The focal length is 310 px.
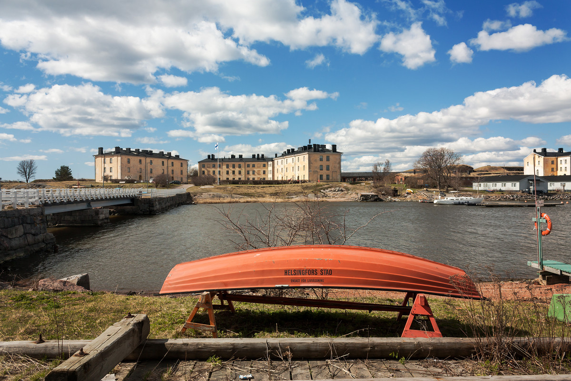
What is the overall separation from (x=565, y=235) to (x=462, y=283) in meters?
26.4

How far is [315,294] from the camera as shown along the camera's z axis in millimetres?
6992

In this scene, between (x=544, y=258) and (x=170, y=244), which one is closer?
(x=544, y=258)

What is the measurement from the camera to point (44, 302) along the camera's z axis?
6.41 m

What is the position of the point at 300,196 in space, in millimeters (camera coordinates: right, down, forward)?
(3053, 1212, 62625)

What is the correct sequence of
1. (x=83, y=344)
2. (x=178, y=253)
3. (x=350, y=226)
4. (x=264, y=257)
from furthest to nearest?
(x=350, y=226) > (x=178, y=253) > (x=264, y=257) > (x=83, y=344)

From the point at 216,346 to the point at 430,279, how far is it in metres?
2.98

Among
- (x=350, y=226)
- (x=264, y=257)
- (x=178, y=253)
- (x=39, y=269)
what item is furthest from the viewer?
(x=350, y=226)

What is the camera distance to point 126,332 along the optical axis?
3258mm

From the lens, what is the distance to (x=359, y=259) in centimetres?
442

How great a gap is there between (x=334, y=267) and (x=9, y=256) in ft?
58.9

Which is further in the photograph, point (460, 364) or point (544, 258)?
point (544, 258)

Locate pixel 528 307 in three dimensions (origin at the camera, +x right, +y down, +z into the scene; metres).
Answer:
(4.52, 2.17, 5.72)

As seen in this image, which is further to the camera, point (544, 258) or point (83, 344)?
point (544, 258)

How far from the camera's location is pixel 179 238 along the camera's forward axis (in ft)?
70.3

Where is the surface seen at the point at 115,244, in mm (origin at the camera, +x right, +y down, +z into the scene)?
(-10933, 3450, 19812)

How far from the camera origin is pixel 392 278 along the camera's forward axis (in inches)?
166

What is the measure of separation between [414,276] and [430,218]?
34.0 metres

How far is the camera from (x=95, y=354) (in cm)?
272

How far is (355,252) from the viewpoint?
4.68 metres

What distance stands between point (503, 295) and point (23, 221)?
22.0 metres

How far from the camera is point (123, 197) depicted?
127 ft

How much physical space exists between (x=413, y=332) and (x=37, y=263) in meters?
17.3
